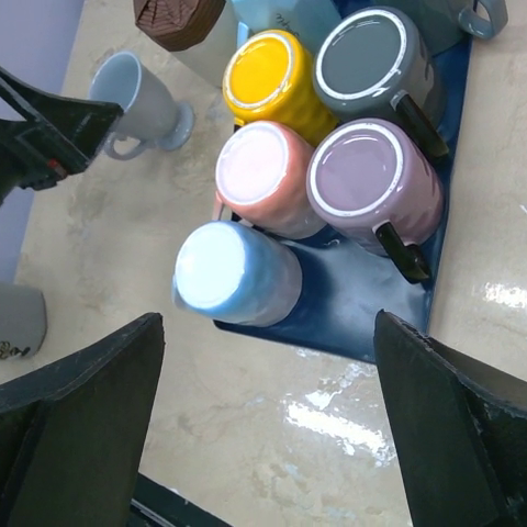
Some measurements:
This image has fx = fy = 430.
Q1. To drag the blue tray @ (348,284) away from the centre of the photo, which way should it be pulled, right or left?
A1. right

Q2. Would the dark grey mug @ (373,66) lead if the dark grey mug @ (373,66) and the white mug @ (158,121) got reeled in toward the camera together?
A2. yes

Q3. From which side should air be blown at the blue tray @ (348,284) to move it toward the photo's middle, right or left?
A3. right

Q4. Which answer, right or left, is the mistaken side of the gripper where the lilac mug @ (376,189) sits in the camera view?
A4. left

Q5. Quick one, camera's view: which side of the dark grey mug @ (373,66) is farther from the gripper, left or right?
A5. right

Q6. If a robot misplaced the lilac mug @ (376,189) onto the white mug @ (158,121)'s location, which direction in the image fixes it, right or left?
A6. right

